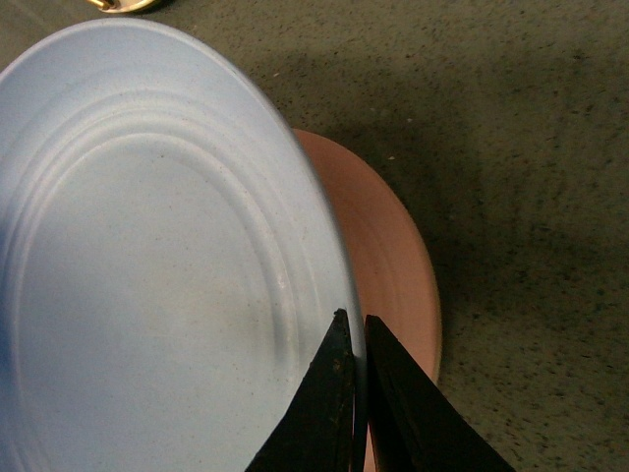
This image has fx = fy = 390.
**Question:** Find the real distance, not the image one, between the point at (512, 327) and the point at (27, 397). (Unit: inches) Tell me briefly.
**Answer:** Approximately 8.5 inches.

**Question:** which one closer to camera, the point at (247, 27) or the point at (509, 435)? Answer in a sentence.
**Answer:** That would be the point at (509, 435).

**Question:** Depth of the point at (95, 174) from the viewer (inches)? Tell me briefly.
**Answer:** Depth: 6.3 inches.

